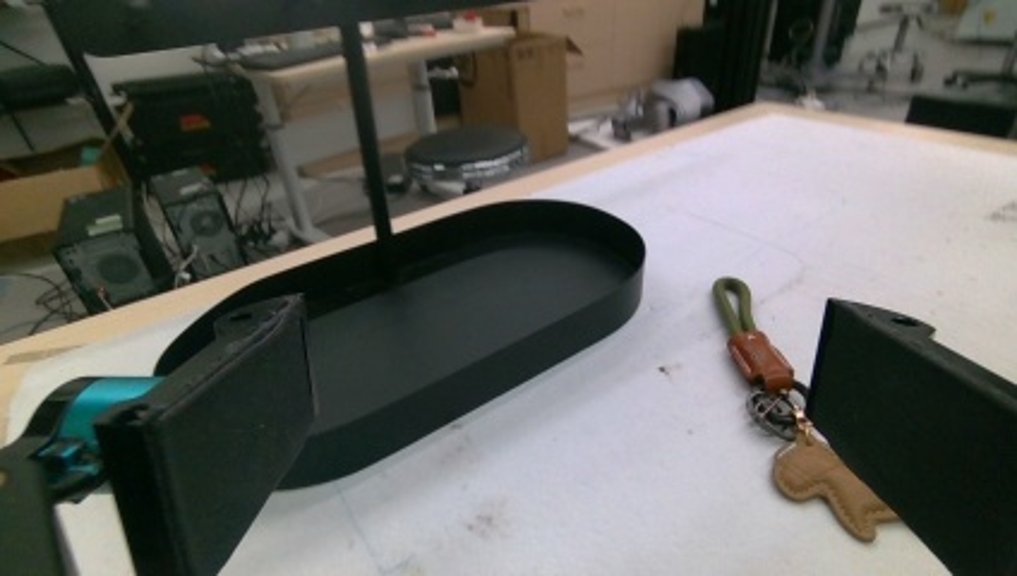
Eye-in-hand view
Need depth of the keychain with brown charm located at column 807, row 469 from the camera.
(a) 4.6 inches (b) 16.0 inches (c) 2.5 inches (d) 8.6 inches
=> d
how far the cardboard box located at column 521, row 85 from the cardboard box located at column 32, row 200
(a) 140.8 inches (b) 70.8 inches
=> b
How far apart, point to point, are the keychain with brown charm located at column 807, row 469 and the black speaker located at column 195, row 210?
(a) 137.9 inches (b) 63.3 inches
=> b
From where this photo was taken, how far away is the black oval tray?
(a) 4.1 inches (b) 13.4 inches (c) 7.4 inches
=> b
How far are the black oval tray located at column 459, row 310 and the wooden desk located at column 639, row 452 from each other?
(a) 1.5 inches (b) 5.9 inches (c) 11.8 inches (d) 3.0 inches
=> b
